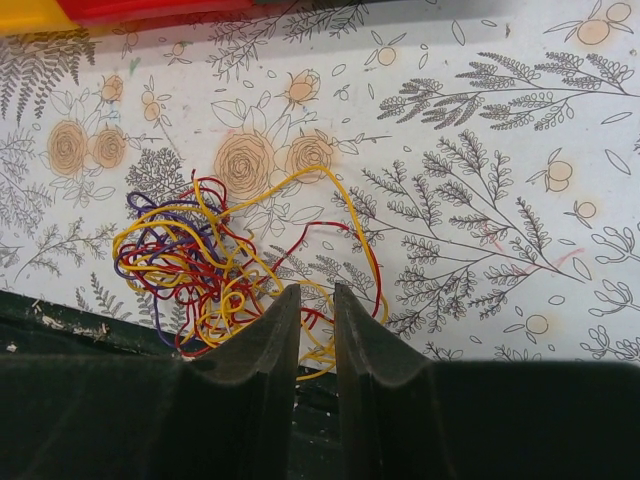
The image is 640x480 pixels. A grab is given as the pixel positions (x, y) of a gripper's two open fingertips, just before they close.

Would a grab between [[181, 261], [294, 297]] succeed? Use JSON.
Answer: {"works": false, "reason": "finger_hits_object"}

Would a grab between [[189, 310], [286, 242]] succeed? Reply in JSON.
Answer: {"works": false, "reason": "slips"}

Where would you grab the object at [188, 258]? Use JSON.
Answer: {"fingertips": [[144, 294], [234, 212]]}

